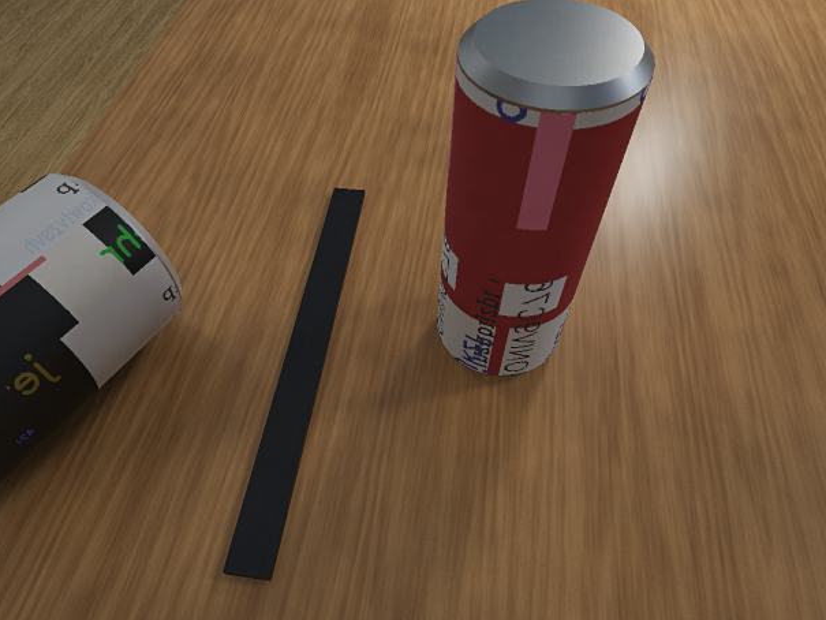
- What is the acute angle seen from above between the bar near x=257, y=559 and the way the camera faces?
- 6 deg
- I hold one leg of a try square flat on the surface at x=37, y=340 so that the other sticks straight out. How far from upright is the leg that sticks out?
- 59 deg
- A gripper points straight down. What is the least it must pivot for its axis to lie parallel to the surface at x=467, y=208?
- 0 deg
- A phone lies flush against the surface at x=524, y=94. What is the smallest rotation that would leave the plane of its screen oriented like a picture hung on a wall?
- 45 deg
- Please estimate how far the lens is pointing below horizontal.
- 52 deg
